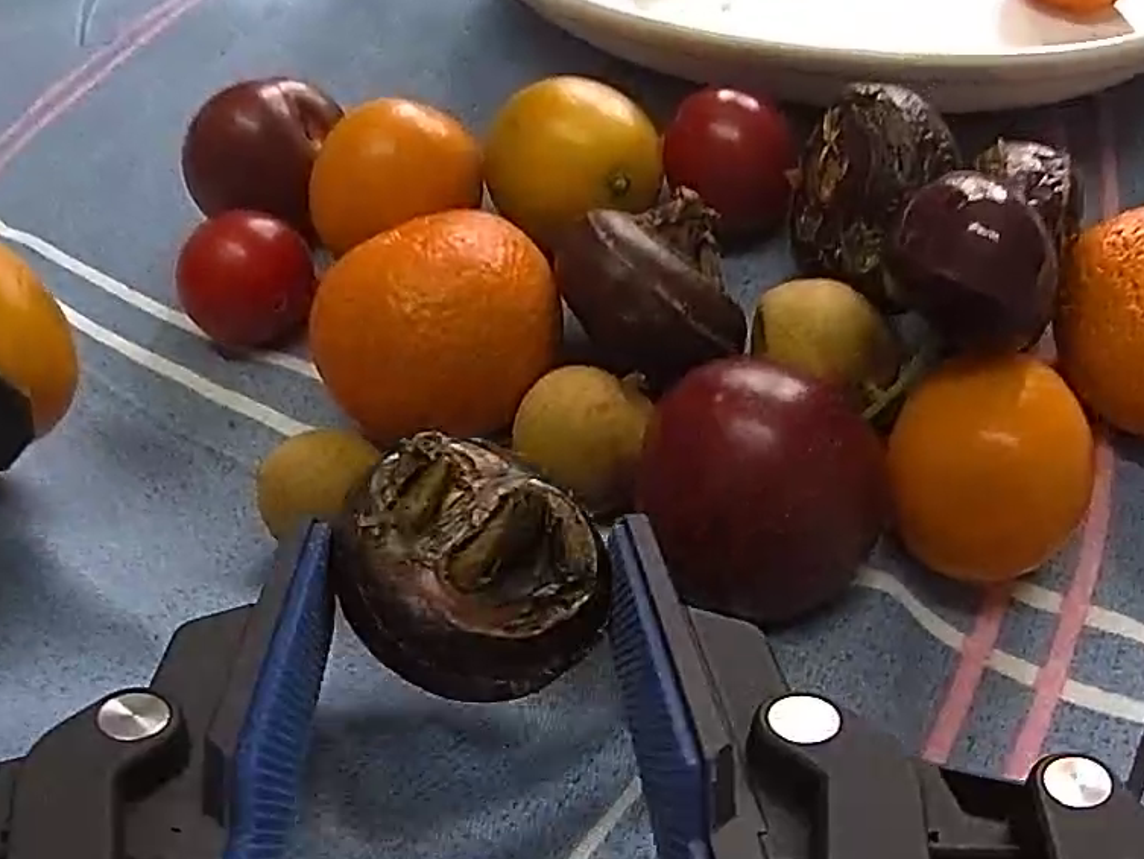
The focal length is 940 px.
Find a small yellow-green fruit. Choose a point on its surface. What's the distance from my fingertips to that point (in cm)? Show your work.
Where the fingertips would meet: pixel (480, 564), depth ≈ 12.9 cm
Small yellow-green fruit: pixel (310, 475), depth ≈ 15.5 cm
Ahead = object depth − fingertip depth = 15.5 − 12.9 = 2.6 cm
Right of the fingertips ≈ -2.8 cm
Down from the fingertips ≈ -0.8 cm
Distance = √(ahead² + right² + down²) = √(2.6² + (-2.8)² + (-0.8)²) = 3.9 cm
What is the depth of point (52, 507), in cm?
17.3
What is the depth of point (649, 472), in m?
0.130
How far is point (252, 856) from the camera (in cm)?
6.9
